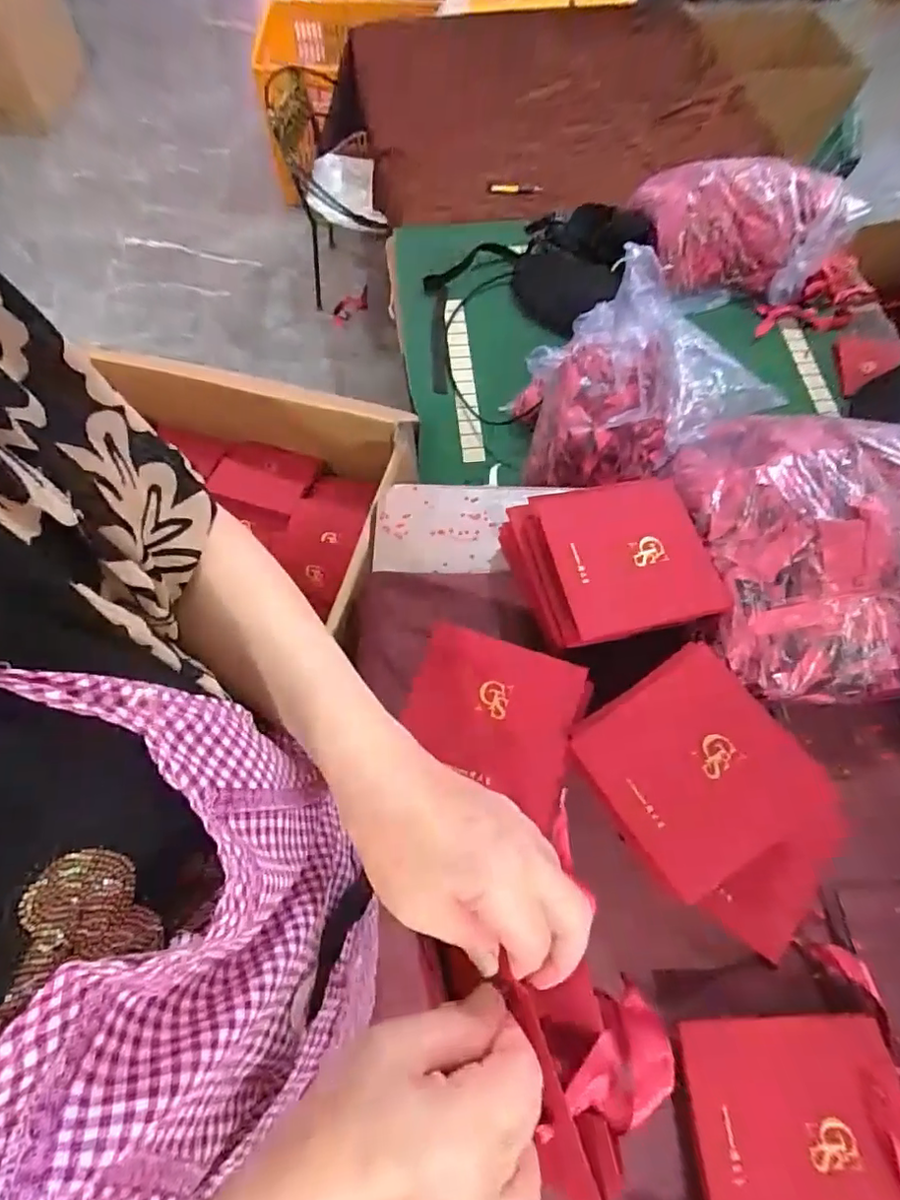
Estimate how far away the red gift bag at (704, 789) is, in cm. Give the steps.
Endpoints: (641, 682), (765, 854)
True size ≈ 16.5 cm
Size in pixels = √((765 - 641)² + (854 - 682)²) = 212 px
Focal length ≈ 580 px
Depth = focal length × true size / size in pixels = 580 × 16.5 / 212 = 45.1 cm
